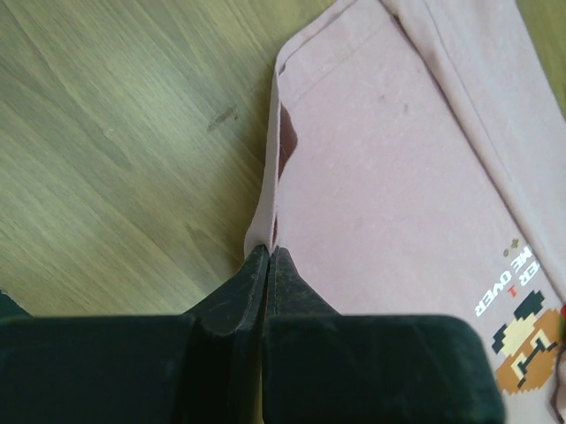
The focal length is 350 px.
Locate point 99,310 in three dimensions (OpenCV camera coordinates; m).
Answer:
(-0.117, 0.059, 0.217)

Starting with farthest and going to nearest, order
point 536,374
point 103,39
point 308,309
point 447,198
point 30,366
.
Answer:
point 536,374, point 447,198, point 103,39, point 308,309, point 30,366

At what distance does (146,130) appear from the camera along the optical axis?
0.213 m

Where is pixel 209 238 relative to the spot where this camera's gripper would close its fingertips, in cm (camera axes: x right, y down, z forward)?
(-4.6, -0.2, 8.6)

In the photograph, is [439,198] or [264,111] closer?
[264,111]

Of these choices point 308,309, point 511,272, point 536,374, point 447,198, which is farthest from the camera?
point 536,374

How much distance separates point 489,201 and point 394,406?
1.140 ft

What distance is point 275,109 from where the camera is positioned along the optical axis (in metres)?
0.221

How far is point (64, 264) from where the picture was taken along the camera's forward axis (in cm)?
20.7

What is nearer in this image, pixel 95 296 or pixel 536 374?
pixel 95 296

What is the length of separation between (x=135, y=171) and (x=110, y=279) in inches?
2.75

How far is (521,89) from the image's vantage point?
318 mm

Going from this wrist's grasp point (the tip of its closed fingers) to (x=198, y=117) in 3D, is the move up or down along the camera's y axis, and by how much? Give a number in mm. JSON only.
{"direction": "up", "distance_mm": 81}

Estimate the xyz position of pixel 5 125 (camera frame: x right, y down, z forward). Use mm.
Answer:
(-153, -50, 188)

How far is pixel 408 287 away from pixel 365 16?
22.1 cm

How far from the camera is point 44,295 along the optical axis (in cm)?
20.5

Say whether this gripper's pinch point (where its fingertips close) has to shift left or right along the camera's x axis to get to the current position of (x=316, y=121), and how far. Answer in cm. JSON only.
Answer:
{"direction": "right", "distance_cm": 2.8}

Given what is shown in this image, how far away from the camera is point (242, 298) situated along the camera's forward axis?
9.0 cm

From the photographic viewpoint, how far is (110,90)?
203mm

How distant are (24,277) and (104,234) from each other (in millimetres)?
50

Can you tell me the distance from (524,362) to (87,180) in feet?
1.491

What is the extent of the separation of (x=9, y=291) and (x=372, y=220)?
24.8 centimetres

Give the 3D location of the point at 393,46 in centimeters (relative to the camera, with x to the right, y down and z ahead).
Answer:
(8.4, -13.2, 26.6)

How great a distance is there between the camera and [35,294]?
0.667 feet

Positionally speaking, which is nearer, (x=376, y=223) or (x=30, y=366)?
(x=30, y=366)

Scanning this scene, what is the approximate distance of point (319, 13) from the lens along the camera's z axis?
241 mm

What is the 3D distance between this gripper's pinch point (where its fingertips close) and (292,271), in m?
0.038
